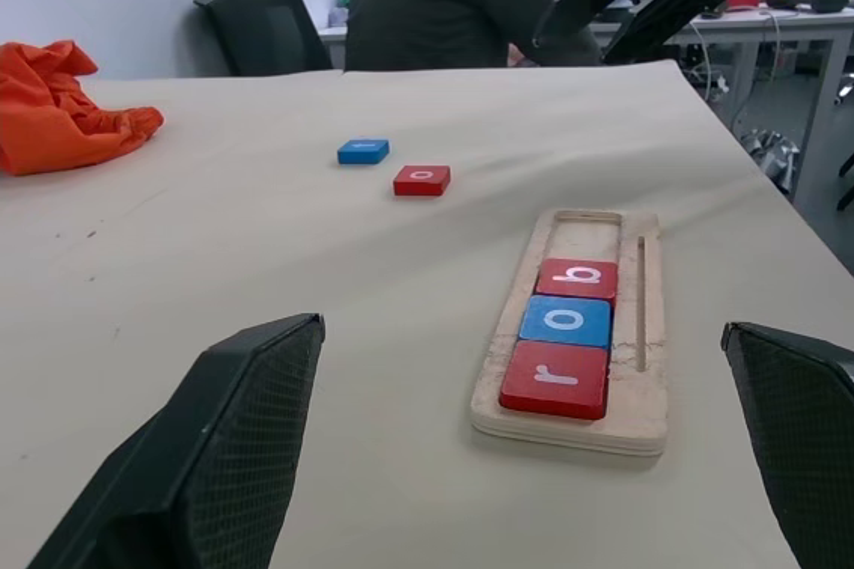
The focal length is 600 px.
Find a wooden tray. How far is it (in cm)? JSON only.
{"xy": [624, 238], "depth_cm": 30.0}
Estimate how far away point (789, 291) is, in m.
0.259
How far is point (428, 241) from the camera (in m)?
0.314
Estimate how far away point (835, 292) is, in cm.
25.6
